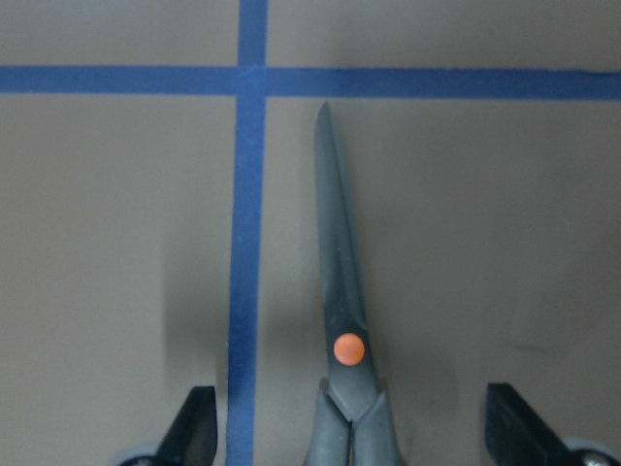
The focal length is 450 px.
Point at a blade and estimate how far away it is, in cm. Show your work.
Pixel: (352, 388)
Endpoints: (315, 128), (357, 418)
Span in pixels = √((357 − 315)² + (418 − 128)²) = 293 px
Actual span ≈ 9.8 cm
Depth = focal length × actual span / span in pixels = 450 × 9.8 / 293 = 15.1 cm
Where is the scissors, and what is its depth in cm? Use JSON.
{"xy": [354, 429], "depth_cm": 14.8}
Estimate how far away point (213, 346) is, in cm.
16.0
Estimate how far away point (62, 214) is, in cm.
16.3
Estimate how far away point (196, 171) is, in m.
0.157
